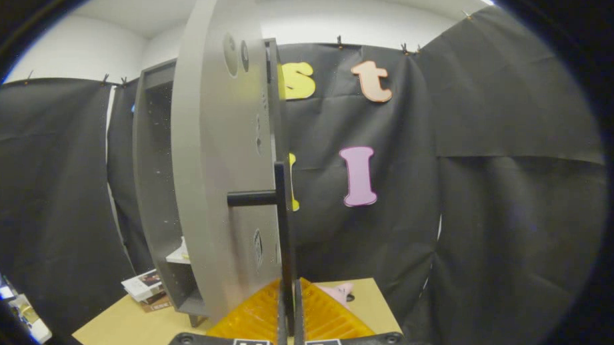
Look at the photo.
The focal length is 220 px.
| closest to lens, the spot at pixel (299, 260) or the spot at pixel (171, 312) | spot at pixel (171, 312) |
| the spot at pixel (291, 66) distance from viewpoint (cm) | 97.5 |
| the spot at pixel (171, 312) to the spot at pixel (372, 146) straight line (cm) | 121.9 |
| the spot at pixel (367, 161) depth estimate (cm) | 98.7 |
